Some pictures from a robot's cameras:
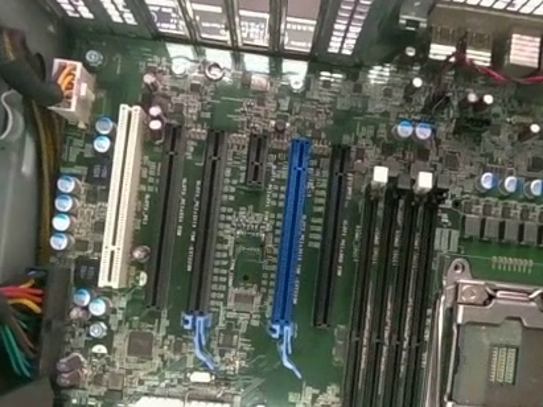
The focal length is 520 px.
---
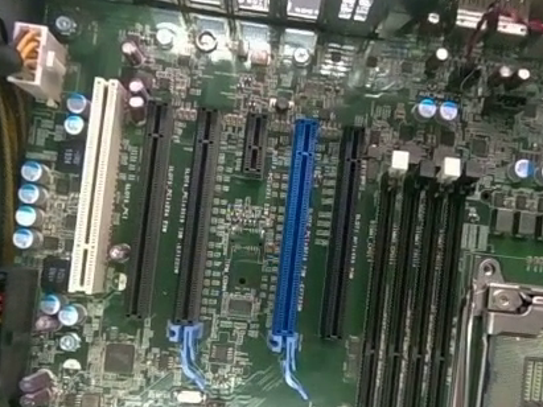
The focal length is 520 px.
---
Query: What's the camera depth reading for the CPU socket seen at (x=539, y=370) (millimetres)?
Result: Around 215 mm.
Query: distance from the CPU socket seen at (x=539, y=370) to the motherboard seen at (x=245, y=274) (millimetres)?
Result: About 136 mm apart.
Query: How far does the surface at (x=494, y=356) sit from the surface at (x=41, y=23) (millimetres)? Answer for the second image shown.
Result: Close to 241 mm.
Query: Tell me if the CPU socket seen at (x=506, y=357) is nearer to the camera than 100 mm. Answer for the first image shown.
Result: no
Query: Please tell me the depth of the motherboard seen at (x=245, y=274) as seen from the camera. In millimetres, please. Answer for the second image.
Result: Maybe 221 mm.
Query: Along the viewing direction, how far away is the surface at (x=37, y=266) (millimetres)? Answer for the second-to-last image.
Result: 256 mm from the camera.
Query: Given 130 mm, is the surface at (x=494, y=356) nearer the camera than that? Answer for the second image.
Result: no
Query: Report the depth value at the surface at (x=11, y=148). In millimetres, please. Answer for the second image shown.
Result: Maybe 219 mm.
